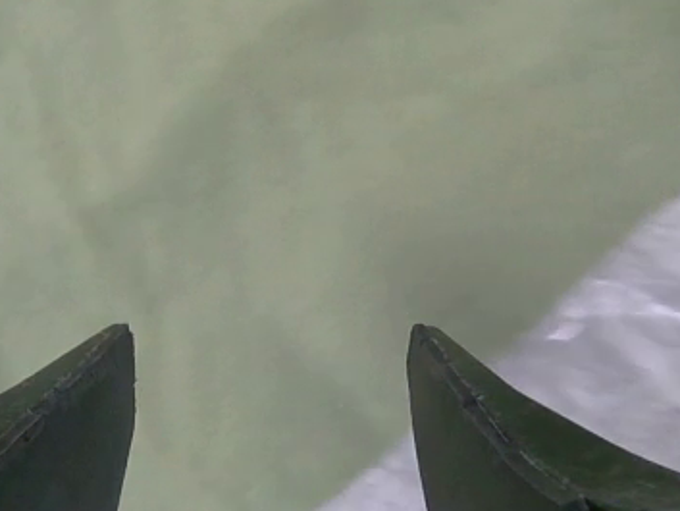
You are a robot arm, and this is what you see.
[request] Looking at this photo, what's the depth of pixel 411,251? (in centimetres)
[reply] The camera is 26.2 centimetres from pixel 411,251.
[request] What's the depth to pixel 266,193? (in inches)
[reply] Somewhere near 10.0 inches.
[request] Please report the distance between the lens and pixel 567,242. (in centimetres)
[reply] The camera is 26.3 centimetres from pixel 567,242.
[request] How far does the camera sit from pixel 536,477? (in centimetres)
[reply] It's roughly 7.7 centimetres from the lens.
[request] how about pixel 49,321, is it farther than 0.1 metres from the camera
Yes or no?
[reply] yes
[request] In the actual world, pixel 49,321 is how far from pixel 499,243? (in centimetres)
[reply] 15.8 centimetres or so.
